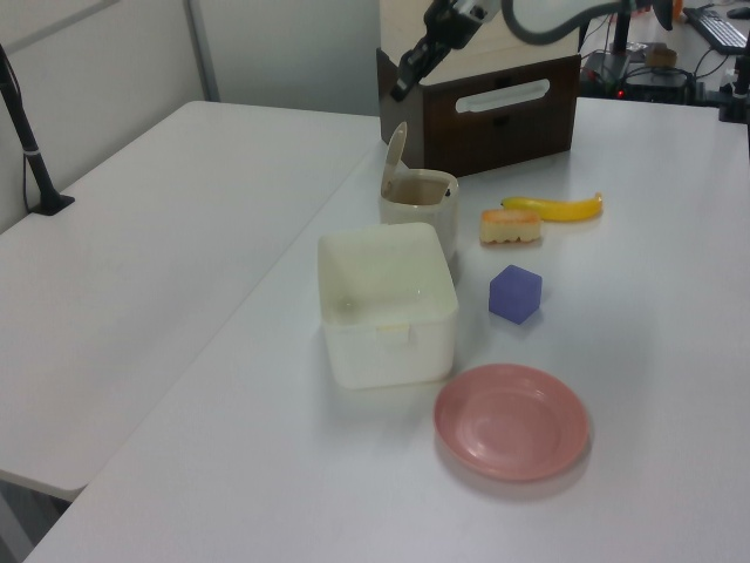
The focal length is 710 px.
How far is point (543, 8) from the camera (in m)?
0.835
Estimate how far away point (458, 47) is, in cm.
101.8
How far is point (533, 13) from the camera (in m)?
0.842
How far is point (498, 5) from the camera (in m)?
0.964
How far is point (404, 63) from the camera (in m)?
1.025
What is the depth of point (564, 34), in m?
0.858
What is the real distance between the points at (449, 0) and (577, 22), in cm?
21.0
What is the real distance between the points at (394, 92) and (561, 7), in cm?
33.1
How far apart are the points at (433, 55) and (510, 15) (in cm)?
19.3
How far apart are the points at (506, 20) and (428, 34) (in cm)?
15.8
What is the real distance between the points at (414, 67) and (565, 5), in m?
0.249
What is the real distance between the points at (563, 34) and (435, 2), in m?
0.221
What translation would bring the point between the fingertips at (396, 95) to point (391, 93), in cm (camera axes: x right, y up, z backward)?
-0.8, 0.0, 1.2
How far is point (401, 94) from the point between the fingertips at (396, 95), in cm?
1.7
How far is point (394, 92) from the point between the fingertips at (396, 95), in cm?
1.8
